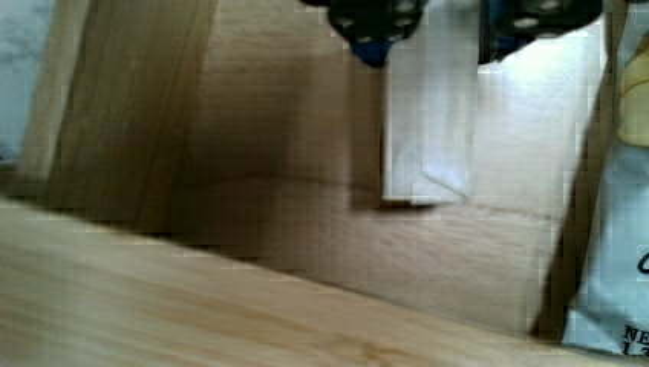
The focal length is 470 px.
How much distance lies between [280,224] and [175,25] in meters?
0.09

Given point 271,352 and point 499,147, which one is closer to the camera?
point 271,352

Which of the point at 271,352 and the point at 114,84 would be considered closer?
the point at 271,352

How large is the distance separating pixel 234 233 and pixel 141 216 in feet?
0.12

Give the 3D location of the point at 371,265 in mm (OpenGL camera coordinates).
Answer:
(16, -36, -195)

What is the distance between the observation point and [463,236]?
194 mm

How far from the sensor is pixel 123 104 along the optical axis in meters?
0.14

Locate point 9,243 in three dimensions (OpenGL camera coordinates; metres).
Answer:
(-0.069, -0.014, -0.101)

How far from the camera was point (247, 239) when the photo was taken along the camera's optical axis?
19.5 cm

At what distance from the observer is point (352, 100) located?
19.4 cm

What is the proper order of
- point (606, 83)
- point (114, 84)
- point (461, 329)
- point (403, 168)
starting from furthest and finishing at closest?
point (606, 83), point (403, 168), point (114, 84), point (461, 329)

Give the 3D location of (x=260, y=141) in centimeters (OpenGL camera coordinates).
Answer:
(-2.9, 1.5, -19.4)

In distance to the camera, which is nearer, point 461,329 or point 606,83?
point 461,329

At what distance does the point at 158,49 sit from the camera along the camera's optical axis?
15.1cm

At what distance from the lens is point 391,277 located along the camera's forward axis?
0.638ft

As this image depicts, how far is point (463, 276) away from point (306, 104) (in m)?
0.10

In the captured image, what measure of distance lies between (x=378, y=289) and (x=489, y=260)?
0.153 ft

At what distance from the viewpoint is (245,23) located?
7.59 inches

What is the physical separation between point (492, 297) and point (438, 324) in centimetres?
10.4

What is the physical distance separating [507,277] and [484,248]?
0.01 metres

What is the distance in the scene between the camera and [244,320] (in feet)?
0.33

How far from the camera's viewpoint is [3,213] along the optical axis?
100 mm

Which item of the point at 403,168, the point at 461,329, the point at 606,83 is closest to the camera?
the point at 461,329
